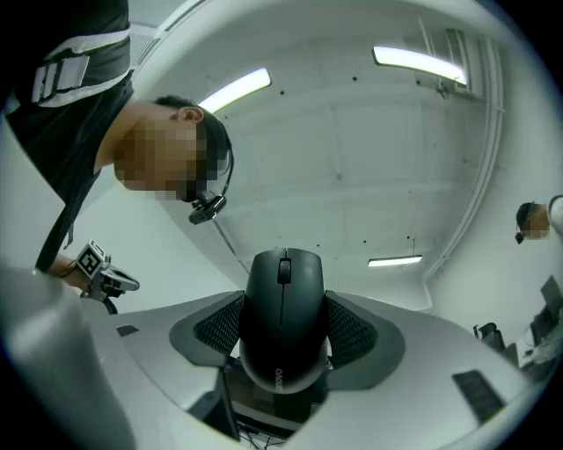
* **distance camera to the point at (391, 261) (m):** 2.21
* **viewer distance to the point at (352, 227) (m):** 2.68
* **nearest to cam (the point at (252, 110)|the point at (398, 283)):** point at (252, 110)
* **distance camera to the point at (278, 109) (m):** 1.66
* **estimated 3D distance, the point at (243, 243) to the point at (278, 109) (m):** 3.32
